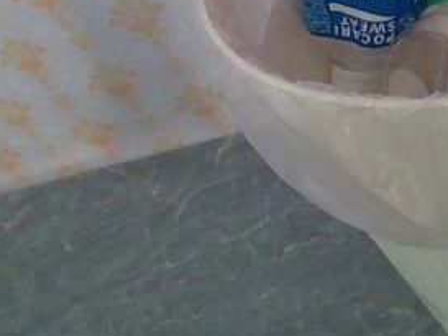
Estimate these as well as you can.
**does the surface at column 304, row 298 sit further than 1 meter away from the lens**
Nope.

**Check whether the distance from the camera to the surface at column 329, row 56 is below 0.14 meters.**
Nope.

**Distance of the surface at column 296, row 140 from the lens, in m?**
0.223 meters.

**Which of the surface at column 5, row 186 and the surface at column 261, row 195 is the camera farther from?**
The surface at column 5, row 186.

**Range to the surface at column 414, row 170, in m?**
0.192 meters.

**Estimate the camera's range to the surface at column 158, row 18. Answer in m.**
0.598 meters.

